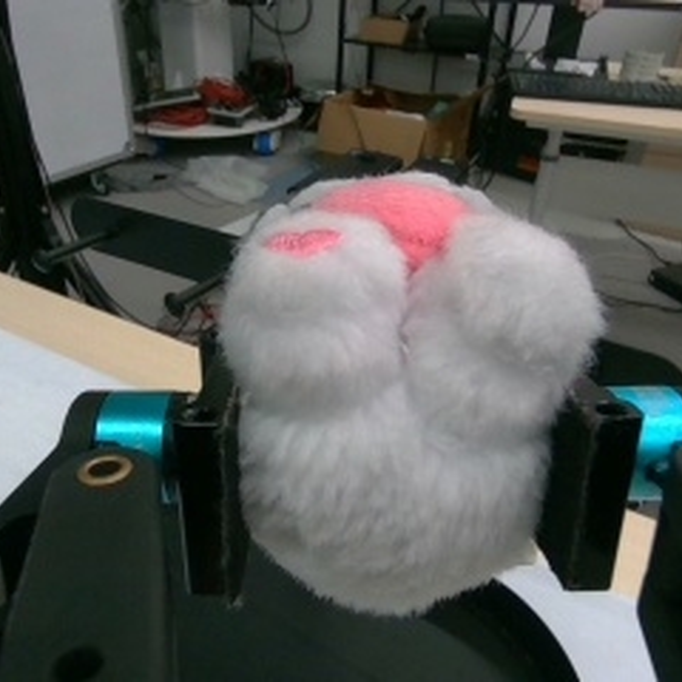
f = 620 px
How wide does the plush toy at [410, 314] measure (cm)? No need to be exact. roughly 5 centimeters
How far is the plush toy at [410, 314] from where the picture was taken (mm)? roughly 84 millimeters
